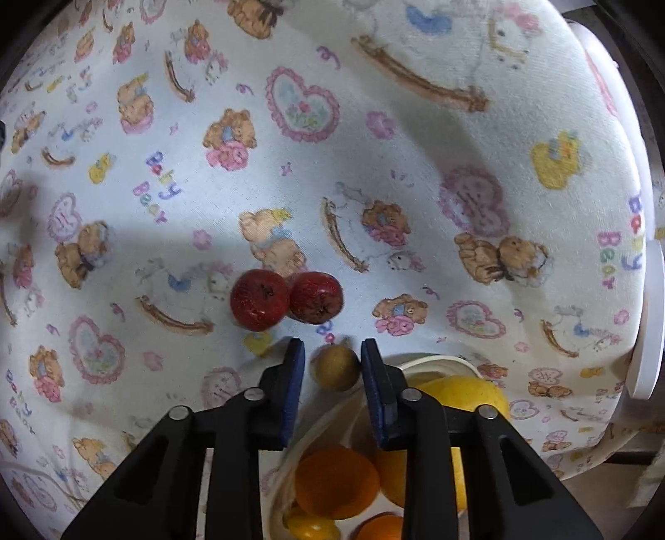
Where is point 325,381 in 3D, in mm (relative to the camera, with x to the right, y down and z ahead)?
(-4, 50, 117)

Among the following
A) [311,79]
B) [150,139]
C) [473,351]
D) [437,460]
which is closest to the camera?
[437,460]

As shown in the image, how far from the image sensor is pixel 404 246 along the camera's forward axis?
109 mm

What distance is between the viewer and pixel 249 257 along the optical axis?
0.122 metres

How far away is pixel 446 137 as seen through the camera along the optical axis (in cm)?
6.1

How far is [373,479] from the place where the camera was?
99mm

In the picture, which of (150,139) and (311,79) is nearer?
(311,79)

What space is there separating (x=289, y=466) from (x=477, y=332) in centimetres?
12.5

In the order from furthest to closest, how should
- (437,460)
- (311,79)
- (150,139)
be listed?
1. (150,139)
2. (311,79)
3. (437,460)

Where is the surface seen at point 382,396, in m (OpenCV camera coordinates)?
(0.016, 0.038, 0.076)

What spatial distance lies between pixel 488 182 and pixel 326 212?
0.074m

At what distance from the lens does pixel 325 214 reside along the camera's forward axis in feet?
0.387

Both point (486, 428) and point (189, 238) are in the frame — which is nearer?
point (486, 428)

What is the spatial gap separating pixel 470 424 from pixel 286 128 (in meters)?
0.129

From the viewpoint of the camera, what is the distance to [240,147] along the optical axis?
10.7cm

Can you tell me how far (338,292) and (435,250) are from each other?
0.156 ft

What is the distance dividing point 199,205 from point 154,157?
0.042m

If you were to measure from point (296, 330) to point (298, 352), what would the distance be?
0.023 metres

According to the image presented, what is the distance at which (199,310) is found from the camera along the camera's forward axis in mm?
109

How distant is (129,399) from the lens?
0.282 ft

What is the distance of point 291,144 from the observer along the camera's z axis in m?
0.098

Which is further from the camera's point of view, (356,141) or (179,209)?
(179,209)

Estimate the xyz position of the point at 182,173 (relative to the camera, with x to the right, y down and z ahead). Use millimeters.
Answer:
(-77, -55, 106)
